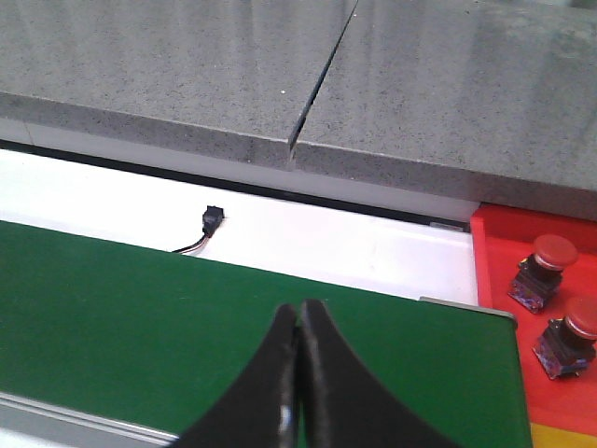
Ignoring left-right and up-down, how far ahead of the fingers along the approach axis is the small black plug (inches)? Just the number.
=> 16
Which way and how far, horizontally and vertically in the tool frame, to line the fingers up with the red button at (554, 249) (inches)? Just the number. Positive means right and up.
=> 9, -4
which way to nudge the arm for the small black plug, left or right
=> left
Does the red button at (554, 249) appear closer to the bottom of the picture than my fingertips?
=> no
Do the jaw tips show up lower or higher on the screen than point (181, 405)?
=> higher
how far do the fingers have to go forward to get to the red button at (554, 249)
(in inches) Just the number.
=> 11
